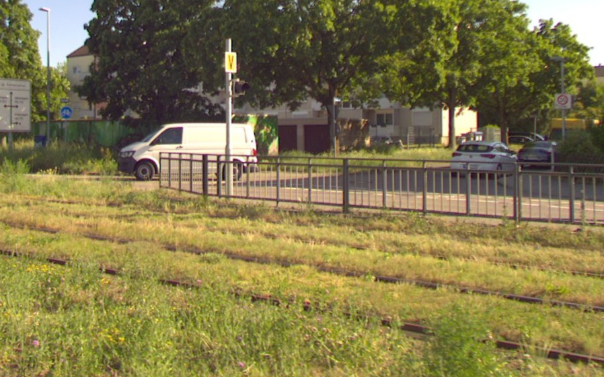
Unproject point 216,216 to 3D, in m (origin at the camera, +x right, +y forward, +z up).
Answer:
(-1.66, 13.00, -0.54)

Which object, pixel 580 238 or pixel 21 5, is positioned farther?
pixel 21 5

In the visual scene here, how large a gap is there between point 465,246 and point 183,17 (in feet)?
83.2

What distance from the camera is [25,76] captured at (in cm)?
4543

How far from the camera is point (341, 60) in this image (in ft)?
112

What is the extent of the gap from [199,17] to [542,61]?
3610cm

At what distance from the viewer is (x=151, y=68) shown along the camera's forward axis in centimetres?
3224

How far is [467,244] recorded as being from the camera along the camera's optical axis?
10.3 meters

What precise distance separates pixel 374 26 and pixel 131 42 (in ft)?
39.9

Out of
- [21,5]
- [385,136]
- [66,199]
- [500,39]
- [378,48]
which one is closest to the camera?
[66,199]

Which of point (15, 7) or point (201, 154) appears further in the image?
point (15, 7)

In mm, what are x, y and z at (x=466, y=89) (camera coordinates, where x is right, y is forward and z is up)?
(11594, 50700, 7069)

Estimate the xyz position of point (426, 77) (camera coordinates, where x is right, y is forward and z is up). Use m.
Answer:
(6.58, 37.83, 5.91)

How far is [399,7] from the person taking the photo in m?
30.5

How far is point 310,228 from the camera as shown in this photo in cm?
1153

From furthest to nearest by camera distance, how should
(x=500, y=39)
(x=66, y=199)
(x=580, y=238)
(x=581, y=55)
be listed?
(x=581, y=55)
(x=500, y=39)
(x=66, y=199)
(x=580, y=238)

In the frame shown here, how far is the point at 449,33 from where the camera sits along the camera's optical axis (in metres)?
30.1

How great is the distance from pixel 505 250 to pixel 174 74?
24.7 meters

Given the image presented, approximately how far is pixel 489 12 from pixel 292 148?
635 inches

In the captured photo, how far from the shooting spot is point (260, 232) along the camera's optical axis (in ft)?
36.1

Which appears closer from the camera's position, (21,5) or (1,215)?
(1,215)

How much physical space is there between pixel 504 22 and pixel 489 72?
13.1 feet

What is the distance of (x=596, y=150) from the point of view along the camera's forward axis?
23093 millimetres
